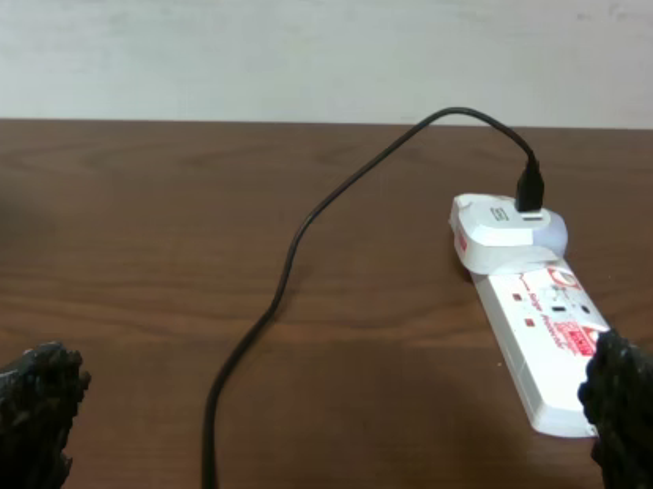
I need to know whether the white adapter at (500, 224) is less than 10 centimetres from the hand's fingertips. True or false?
False.
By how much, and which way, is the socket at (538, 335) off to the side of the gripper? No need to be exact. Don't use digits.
Twelve centimetres right.
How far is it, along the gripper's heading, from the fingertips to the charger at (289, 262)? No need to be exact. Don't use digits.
Twenty-four centimetres.
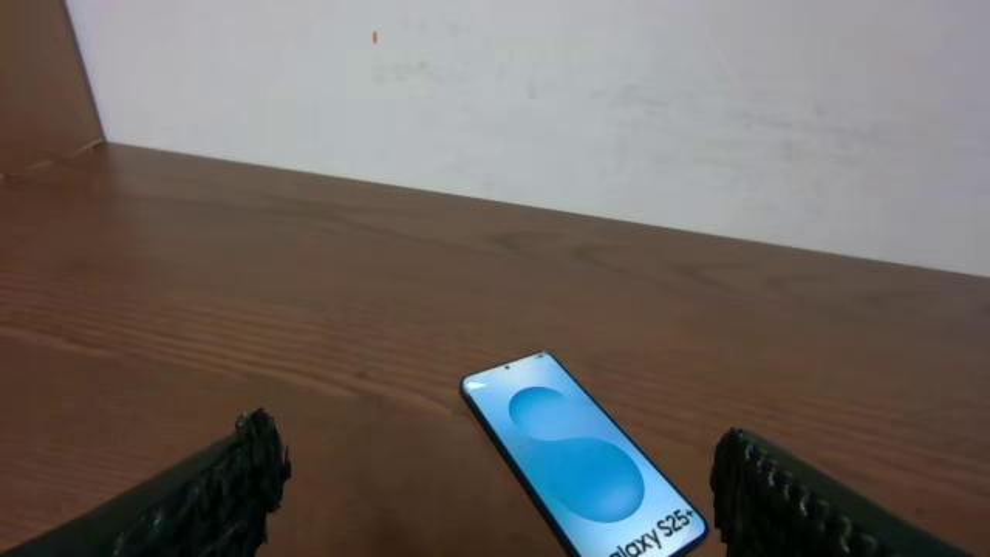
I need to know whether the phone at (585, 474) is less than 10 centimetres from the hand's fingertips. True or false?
False.
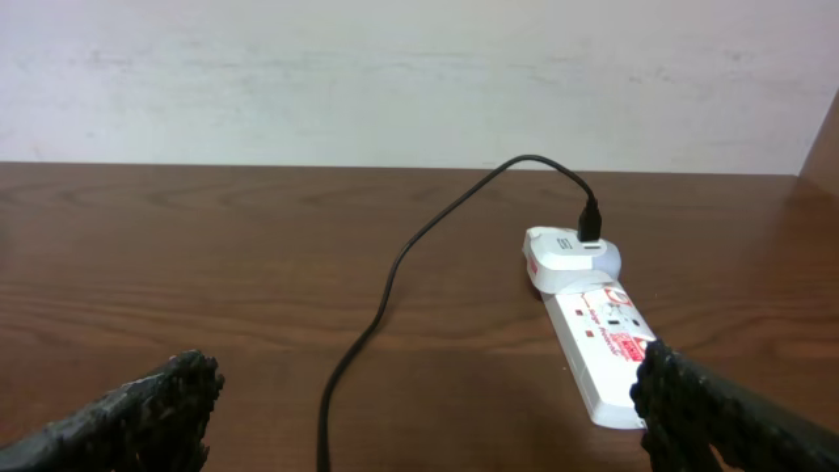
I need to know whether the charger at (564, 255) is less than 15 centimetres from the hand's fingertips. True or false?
False.
